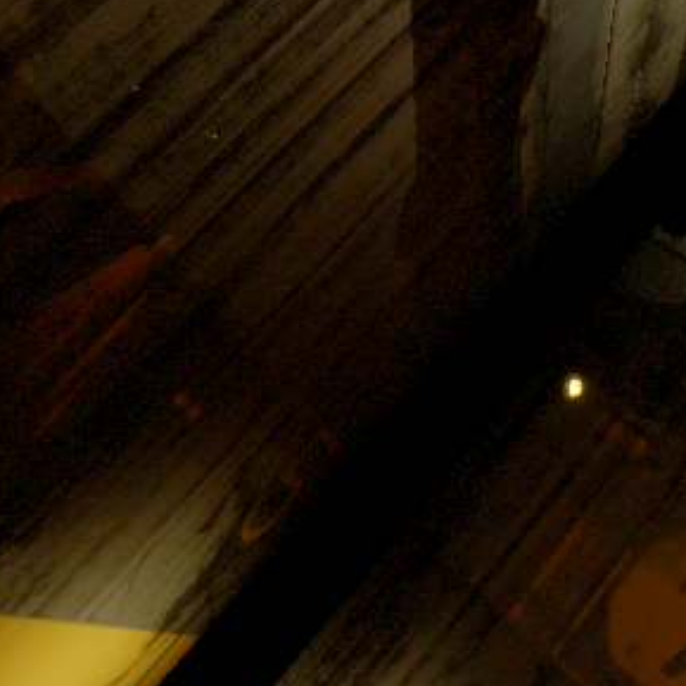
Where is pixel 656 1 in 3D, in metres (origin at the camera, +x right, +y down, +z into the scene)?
(1.84, -2.02, 4.32)

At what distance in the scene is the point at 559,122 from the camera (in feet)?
14.2

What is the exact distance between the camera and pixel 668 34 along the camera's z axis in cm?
483

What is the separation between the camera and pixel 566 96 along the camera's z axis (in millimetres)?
4162

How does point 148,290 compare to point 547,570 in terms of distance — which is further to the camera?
point 547,570

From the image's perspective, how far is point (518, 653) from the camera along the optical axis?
480cm

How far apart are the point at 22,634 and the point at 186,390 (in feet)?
4.11

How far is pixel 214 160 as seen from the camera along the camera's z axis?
233cm

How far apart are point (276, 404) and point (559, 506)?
7.35 ft

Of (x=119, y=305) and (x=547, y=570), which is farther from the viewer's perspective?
(x=547, y=570)

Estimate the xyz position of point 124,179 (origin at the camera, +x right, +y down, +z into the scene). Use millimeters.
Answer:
(-624, -472, 2097)

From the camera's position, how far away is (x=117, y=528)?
3.32 meters

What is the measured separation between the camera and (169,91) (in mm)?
2016

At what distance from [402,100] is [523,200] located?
76.1 inches

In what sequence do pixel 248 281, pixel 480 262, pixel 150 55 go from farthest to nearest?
pixel 480 262
pixel 248 281
pixel 150 55

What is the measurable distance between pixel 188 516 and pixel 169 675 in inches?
66.9

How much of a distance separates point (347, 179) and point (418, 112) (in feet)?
1.43

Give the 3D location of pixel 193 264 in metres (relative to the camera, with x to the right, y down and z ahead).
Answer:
(-0.52, -0.28, 2.58)

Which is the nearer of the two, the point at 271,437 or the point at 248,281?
the point at 248,281

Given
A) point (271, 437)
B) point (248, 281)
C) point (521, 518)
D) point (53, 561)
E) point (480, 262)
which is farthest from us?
point (521, 518)

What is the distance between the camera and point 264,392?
3591 mm

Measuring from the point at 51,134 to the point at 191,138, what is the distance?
18.6 inches

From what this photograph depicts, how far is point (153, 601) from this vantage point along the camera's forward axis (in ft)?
13.4
